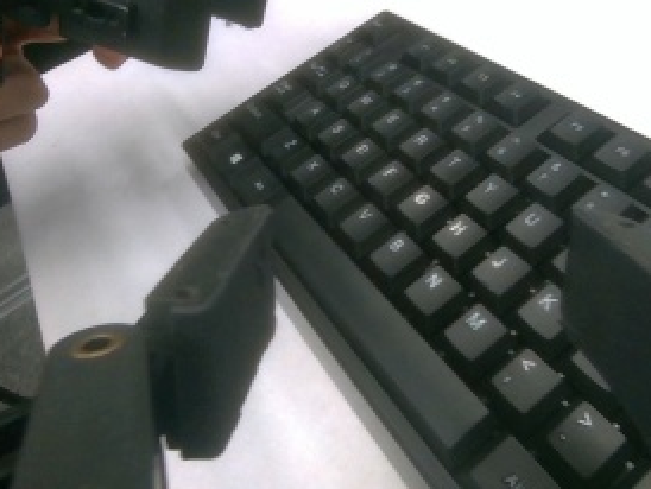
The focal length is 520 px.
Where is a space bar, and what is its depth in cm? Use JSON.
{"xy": [440, 404], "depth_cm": 13.6}
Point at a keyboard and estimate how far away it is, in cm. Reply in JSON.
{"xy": [424, 162], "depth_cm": 19.3}
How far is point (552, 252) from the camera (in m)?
0.159
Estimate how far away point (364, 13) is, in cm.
31.6
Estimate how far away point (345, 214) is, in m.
0.189
